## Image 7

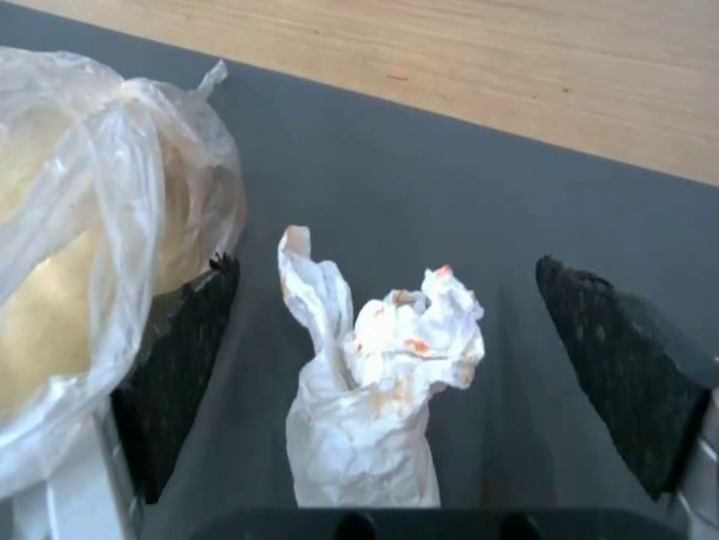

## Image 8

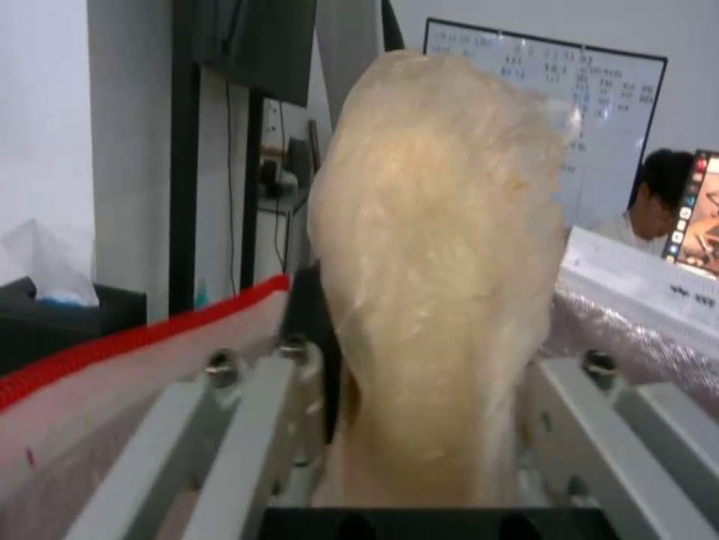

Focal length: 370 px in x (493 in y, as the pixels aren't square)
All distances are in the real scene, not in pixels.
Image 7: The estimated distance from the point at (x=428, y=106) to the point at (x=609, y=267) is 11 centimeters.
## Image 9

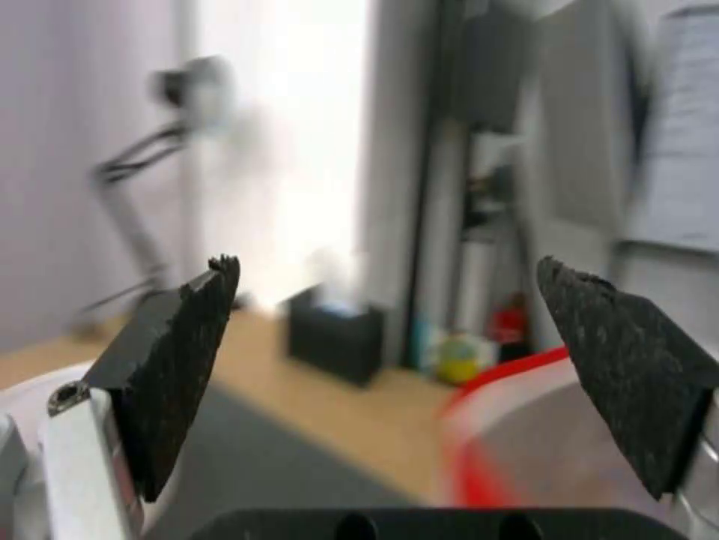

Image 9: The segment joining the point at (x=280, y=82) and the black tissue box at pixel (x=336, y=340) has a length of 46 centimeters.
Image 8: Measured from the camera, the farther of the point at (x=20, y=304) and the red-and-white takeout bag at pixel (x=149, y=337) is the point at (x=20, y=304).
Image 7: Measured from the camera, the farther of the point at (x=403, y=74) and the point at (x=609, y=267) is the point at (x=403, y=74).
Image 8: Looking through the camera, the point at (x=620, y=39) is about 237 centimeters away.
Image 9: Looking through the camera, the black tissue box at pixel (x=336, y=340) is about 72 centimeters away.
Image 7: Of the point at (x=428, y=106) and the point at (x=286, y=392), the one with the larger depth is the point at (x=428, y=106).
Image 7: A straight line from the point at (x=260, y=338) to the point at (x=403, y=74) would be 15 centimeters long.
